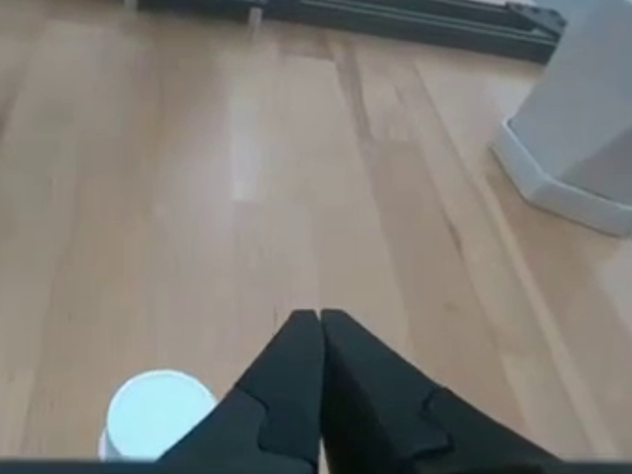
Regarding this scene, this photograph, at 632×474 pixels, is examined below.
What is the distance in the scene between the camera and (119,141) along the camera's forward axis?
381mm

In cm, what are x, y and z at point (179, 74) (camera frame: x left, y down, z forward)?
(10.4, -12.3, 45.3)

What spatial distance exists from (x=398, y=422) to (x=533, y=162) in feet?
1.340

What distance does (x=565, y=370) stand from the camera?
1.131 feet

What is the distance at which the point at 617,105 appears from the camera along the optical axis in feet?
1.280

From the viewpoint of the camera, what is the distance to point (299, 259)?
34.9 cm

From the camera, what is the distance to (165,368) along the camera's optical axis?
277 mm

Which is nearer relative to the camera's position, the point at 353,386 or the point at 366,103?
the point at 353,386

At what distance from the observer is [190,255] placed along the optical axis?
32.9cm

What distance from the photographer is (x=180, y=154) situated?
388 millimetres

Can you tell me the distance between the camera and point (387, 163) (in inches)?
17.26

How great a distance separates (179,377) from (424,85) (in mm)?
405

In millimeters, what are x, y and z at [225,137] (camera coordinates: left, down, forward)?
(62, -68, 412)

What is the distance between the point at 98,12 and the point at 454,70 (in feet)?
1.037

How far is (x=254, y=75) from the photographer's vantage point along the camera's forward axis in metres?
0.477

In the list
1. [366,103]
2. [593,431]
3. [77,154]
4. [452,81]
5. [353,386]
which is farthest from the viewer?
[452,81]

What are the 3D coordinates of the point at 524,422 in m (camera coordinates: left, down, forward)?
(-0.103, 0.093, 0.312)

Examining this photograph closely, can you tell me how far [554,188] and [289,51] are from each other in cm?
23.8

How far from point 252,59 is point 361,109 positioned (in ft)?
0.325

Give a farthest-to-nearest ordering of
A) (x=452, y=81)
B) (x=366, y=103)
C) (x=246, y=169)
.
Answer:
(x=452, y=81) → (x=366, y=103) → (x=246, y=169)

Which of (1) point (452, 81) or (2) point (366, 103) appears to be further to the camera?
(1) point (452, 81)

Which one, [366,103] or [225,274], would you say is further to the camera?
[366,103]
